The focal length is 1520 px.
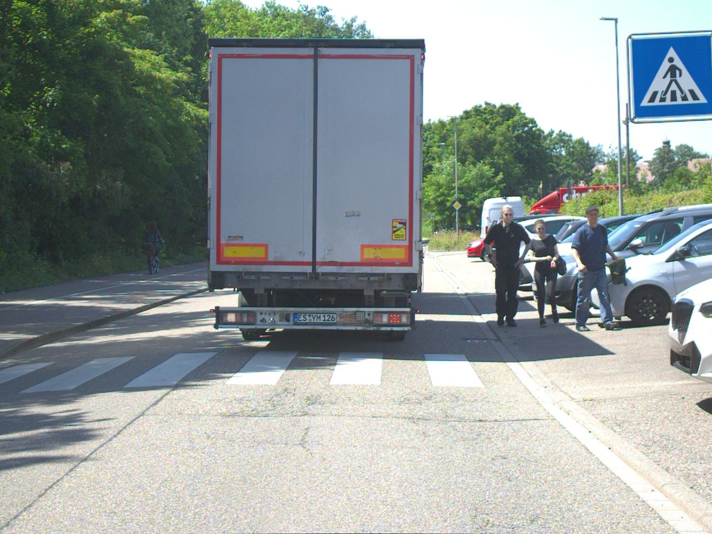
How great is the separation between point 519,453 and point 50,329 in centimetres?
1431

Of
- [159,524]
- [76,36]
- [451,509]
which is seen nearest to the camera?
[159,524]

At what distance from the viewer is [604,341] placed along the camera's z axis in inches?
757

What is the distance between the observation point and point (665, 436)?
11000mm

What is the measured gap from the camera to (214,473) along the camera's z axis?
9.40 metres

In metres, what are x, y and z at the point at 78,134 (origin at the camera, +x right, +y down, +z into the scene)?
(-8.47, -4.00, 46.42)

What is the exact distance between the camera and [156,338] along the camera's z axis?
21.9m

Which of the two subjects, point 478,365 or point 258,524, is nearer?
point 258,524

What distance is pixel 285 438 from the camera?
11005 millimetres

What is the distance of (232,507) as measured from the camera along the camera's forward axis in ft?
27.1

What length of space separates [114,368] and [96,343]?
4.61 metres

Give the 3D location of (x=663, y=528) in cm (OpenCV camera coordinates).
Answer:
(157, 133, 782)

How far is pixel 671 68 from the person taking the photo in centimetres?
1406

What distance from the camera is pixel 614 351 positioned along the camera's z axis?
18.0 meters

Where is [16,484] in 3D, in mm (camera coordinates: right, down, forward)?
(-2055, 1308, 9233)

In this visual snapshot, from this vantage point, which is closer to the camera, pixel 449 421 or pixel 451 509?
pixel 451 509

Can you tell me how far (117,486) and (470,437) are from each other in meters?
3.26

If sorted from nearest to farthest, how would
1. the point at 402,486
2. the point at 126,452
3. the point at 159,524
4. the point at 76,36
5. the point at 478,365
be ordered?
the point at 159,524
the point at 402,486
the point at 126,452
the point at 478,365
the point at 76,36

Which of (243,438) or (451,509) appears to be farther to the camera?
(243,438)

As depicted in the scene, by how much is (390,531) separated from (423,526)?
181 mm

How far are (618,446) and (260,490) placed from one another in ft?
10.4

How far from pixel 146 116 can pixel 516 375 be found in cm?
3540

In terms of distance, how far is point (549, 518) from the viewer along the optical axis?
801 centimetres
